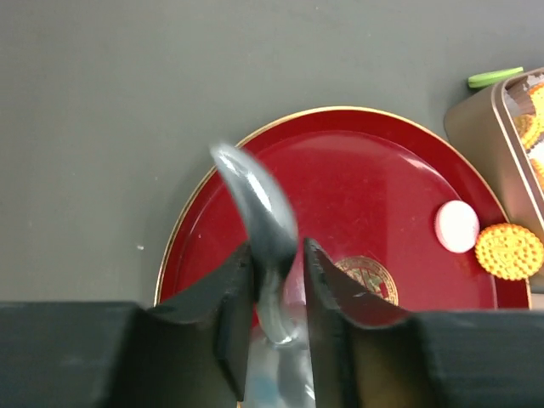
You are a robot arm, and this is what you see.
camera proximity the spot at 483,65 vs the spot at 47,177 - the spot at 47,177
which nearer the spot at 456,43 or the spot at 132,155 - the spot at 132,155
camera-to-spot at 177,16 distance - 0.259m
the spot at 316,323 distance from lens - 0.093m
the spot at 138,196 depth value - 0.230m
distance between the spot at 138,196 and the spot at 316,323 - 0.178m
